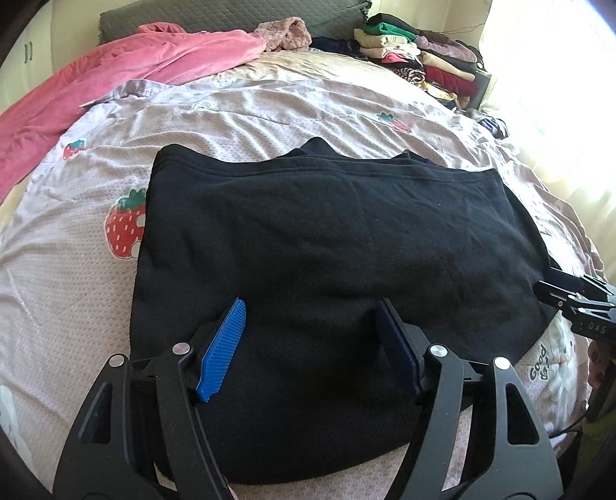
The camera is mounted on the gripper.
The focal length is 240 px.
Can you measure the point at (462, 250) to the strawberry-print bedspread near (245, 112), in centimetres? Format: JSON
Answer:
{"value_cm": 29.7}
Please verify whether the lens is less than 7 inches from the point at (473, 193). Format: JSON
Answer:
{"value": false}
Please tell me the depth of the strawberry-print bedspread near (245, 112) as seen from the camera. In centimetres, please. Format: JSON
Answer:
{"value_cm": 27.6}
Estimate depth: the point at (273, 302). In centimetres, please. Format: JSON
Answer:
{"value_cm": 11.2}
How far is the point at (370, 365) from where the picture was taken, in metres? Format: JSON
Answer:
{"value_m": 0.098}
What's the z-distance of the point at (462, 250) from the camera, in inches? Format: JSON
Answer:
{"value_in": 5.9}
